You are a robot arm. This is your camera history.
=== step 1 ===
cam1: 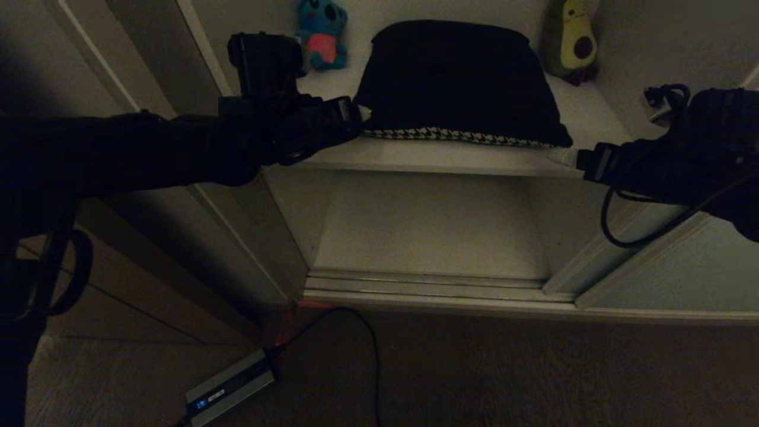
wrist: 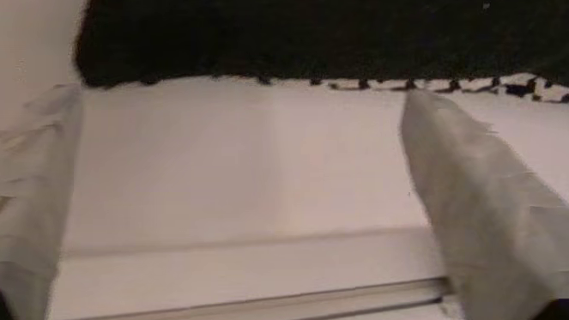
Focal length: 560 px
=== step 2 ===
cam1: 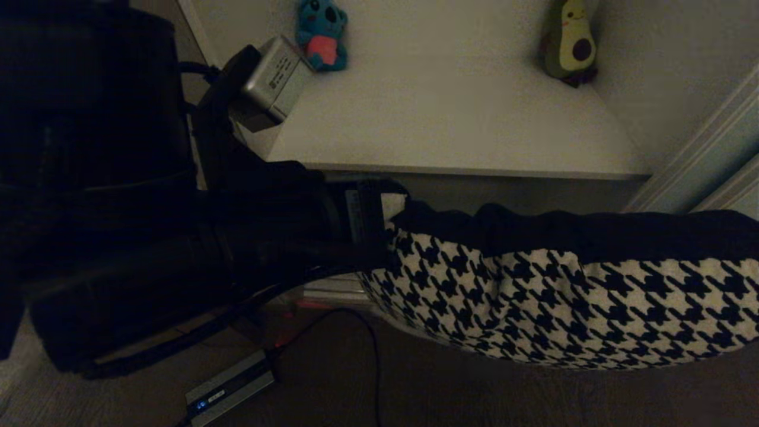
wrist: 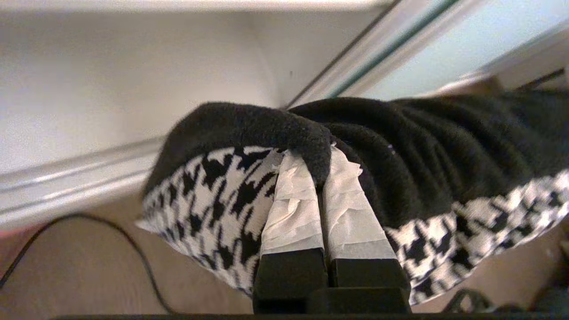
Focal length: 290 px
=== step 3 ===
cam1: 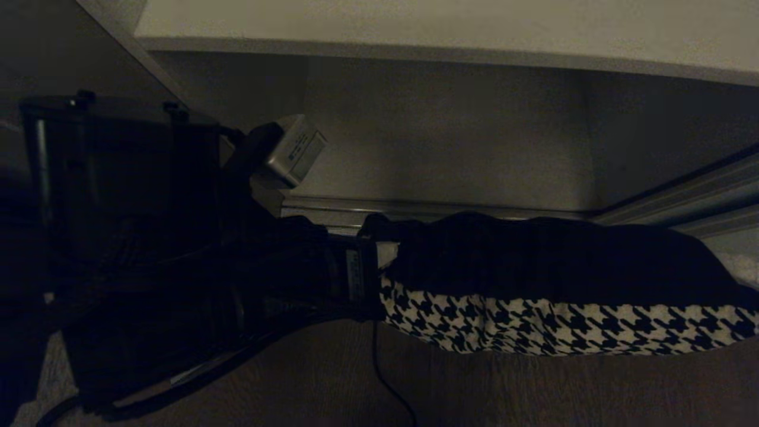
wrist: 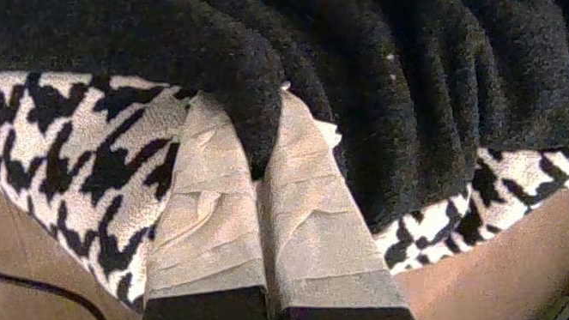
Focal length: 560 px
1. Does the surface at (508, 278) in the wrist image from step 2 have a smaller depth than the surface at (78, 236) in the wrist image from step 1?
No.
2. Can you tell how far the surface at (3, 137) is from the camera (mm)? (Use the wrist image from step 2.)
598
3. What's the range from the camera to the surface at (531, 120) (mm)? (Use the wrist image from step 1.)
330
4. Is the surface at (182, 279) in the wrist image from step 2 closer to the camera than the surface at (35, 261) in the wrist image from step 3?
No.
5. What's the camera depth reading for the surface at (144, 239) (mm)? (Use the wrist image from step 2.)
722
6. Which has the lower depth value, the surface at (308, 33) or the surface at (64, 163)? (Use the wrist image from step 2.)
surface at (64, 163)
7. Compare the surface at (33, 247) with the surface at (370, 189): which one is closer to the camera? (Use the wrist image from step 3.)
surface at (370, 189)
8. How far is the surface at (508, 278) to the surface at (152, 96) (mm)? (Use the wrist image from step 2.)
1640
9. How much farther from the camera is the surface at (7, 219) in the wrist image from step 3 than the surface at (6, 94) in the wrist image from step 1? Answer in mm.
363
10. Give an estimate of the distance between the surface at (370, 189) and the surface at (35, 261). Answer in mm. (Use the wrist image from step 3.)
533
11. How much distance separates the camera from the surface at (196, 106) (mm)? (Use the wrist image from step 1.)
227
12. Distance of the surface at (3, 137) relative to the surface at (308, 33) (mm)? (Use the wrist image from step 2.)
727
